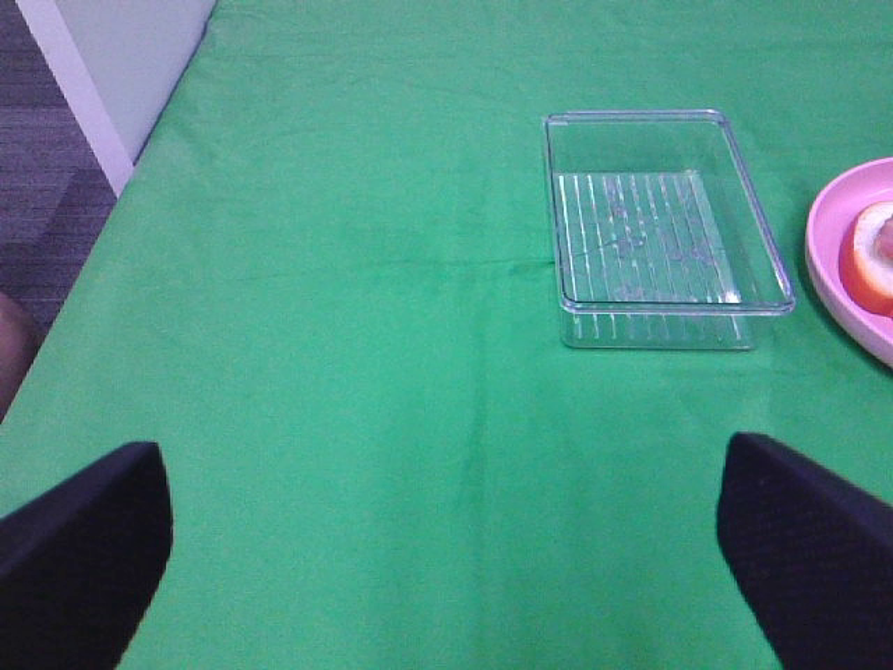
Q1. State whether the slice appears left or right of the gripper.
A1. right

Q2. The slice: how far in front of the fingers, along the direction the hand points? (Unit: inches) No need to be exact. Number only.
A2. 13

